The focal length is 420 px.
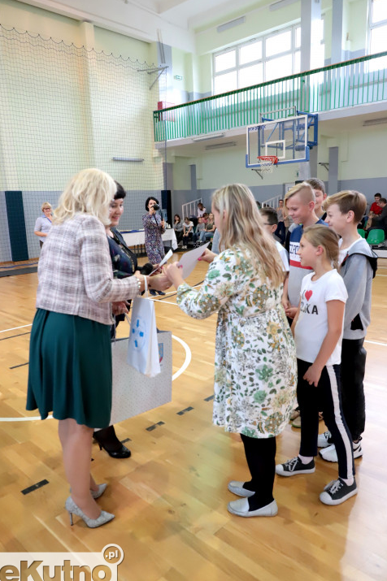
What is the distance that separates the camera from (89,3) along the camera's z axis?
37.6 ft

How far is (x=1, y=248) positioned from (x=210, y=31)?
33.4 feet

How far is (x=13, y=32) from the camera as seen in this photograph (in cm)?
1048

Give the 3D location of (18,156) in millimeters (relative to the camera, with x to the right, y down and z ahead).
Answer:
(-4482, -3431, 10617)

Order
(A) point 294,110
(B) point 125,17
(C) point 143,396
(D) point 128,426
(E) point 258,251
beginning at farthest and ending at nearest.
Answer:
(B) point 125,17 > (A) point 294,110 > (D) point 128,426 > (C) point 143,396 > (E) point 258,251

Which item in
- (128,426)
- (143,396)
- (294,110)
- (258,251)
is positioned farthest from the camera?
(294,110)

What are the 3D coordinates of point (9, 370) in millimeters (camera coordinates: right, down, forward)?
(-1658, 725, 3739)

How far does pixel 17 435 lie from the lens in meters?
2.66

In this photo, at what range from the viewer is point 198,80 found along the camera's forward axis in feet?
49.8

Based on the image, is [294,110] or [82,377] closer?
[82,377]

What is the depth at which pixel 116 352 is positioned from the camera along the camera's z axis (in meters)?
1.88

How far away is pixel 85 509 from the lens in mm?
1812

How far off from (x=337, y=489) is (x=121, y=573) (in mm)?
1039

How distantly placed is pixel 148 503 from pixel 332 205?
173 centimetres

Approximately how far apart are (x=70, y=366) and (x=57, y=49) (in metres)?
12.2

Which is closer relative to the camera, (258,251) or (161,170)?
(258,251)

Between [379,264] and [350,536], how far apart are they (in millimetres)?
8651

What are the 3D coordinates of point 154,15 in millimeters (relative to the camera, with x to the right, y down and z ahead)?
(-1223, -8719, 13131)

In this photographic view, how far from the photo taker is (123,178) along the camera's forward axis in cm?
1301

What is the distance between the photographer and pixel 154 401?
2082 millimetres

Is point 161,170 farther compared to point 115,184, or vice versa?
point 161,170

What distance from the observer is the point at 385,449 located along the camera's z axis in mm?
2371

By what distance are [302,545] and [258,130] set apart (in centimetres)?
1024
